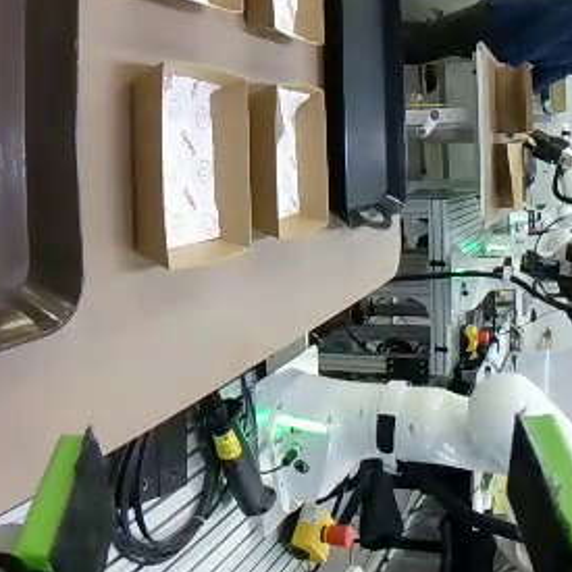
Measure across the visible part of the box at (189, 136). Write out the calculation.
Real span ≈ 15.5 cm
Opposite edges: (188, 64), (192, 264)
Apparent span = sqrt((192 - 188)^2 + (264 - 64)^2) = 200 px
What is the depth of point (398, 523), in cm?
257.9
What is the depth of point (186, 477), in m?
0.820
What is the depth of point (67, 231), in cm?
40.6
